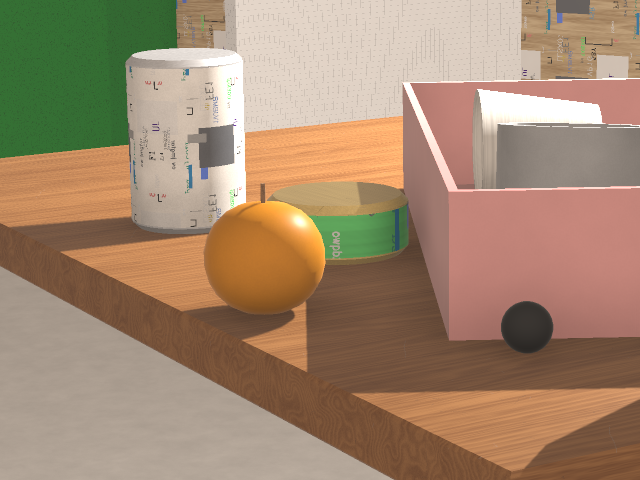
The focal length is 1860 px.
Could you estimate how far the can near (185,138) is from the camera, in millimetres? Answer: approx. 1158 millimeters
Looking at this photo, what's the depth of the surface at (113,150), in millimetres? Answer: approx. 1489 millimeters
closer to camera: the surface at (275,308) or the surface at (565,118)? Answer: the surface at (275,308)
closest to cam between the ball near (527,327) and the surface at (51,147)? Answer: the ball near (527,327)
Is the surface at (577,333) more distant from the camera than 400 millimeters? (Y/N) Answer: Y
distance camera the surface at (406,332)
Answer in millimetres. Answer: approx. 937 millimeters
